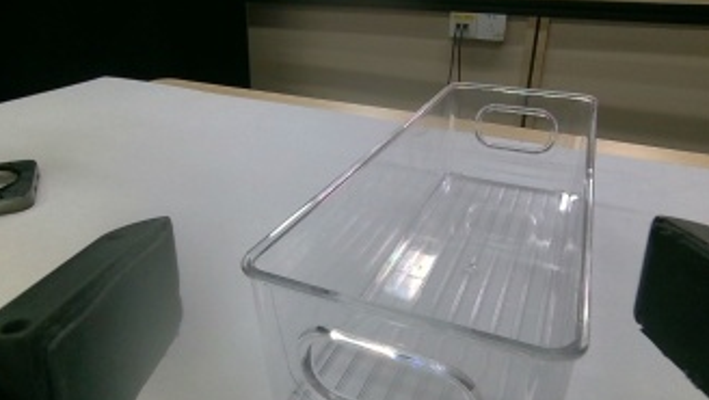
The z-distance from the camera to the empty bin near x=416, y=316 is 12cm.
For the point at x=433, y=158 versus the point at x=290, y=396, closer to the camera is the point at x=290, y=396.
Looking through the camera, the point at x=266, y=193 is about 35cm away.
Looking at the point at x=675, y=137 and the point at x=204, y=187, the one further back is the point at x=675, y=137.
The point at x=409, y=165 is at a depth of 28cm.
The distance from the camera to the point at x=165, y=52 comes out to 159cm.
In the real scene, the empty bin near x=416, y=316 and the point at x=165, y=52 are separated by 169cm, point to point.
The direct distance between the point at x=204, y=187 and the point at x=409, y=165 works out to 17cm.
